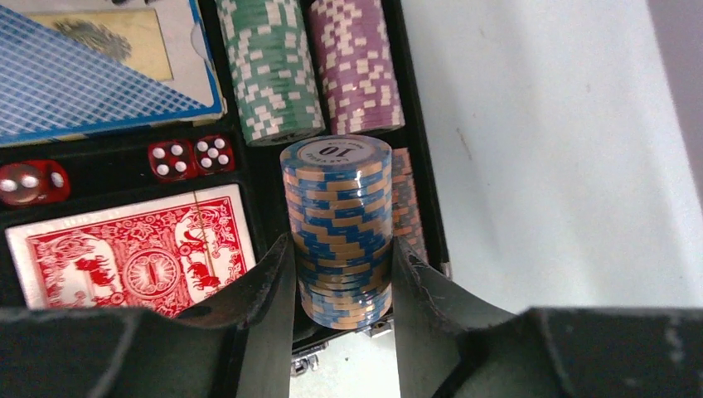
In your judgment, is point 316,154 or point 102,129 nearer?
point 316,154

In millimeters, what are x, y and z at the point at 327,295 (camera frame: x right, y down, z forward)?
(-10, 35, 132)

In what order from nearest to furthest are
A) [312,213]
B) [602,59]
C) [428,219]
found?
[312,213] < [428,219] < [602,59]

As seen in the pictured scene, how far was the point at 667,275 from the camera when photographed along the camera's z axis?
0.35 meters

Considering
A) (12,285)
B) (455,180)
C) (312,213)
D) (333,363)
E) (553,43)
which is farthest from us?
(553,43)

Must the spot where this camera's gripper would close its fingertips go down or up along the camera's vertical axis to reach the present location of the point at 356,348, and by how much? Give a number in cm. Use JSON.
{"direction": "down", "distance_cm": 7.8}

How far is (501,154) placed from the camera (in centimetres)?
26.8

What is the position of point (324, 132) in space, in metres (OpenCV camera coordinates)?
(-0.016, -0.036, 0.188)

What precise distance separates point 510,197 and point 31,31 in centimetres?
28.8

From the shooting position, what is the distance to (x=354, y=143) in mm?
129

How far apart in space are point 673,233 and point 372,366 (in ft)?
1.11

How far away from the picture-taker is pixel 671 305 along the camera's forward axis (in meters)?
0.35

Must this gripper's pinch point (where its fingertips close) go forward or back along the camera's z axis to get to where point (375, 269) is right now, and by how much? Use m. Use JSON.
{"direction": "back", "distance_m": 0.018}

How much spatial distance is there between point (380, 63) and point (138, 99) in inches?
4.42

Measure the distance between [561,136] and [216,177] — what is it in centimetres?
26.9

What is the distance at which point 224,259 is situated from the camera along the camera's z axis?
0.558ft

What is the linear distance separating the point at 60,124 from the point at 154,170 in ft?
0.13

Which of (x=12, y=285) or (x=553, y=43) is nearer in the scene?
(x=12, y=285)

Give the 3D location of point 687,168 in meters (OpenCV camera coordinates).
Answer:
(0.338, -0.032, 0.358)

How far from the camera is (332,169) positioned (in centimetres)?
11.2

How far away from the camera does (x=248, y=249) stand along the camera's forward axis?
0.17 metres

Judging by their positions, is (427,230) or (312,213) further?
(427,230)

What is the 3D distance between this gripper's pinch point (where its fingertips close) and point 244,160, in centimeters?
6.8

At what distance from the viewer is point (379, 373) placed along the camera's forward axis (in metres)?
0.24

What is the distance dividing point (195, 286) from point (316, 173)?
0.10m

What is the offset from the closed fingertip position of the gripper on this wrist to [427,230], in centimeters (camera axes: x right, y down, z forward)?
(4.4, 0.0, 5.4)

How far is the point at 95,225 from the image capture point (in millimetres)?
151
